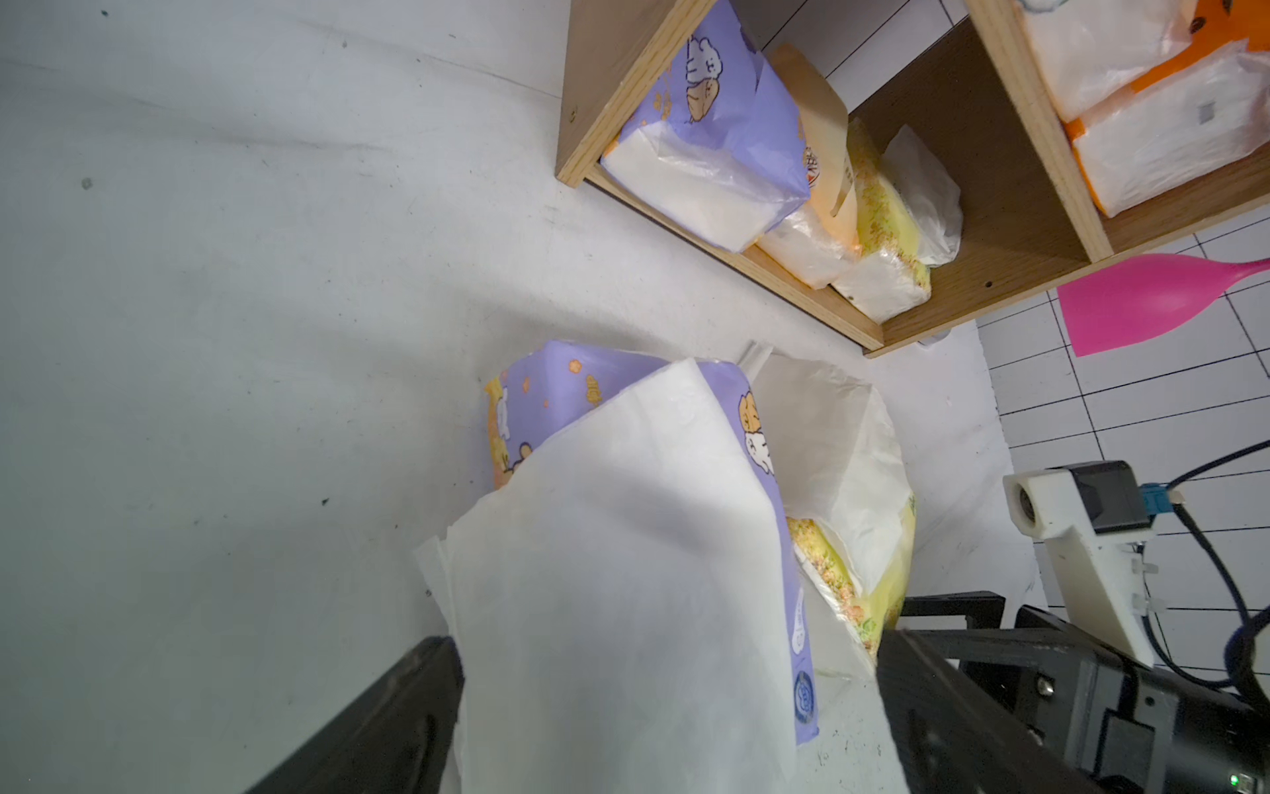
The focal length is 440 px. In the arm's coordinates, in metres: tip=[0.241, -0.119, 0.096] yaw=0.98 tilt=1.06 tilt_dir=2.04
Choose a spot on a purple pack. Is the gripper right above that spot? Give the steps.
Purple pack: pixel (550, 398)
Where the gripper would land: (493, 629)
Gap right in the picture ≈ -0.014 m, after correcting for the viewing angle (in raw pixels, the point is right of the landing spot)
Gap up in the picture ≈ 0.059 m
Picture right, in the arm's axes = (cos(yaw), sin(yaw)) = (cos(0.98), sin(0.98)) = (0.557, 0.830)
Picture up, in the arm's axes = (-sin(yaw), cos(yaw)) = (-0.830, 0.557)
Move = gap right × picture right + gap up × picture up = -0.014 × (0.557, 0.830) + 0.059 × (-0.830, 0.557) = (-0.057, 0.021) m
Goal = tip + move = (0.241, -0.119) + (-0.057, 0.021) = (0.184, -0.098) m
Distance to move = √((-0.057)² + 0.021²) = 0.061 m
Lined up (within 0.02 m)? 0.061 ≥ 0.02, so no
